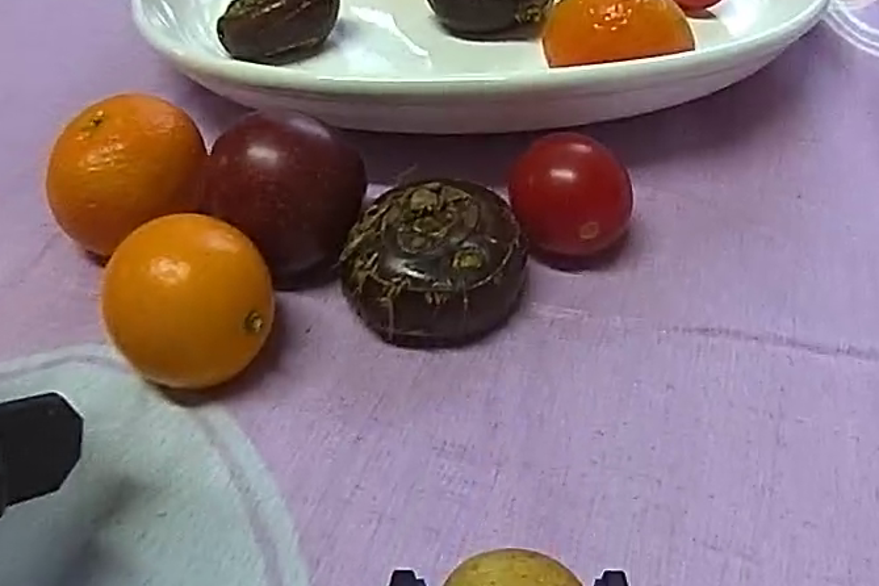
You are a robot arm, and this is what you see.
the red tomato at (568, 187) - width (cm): 2.9
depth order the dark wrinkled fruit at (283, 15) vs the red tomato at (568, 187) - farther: dark wrinkled fruit
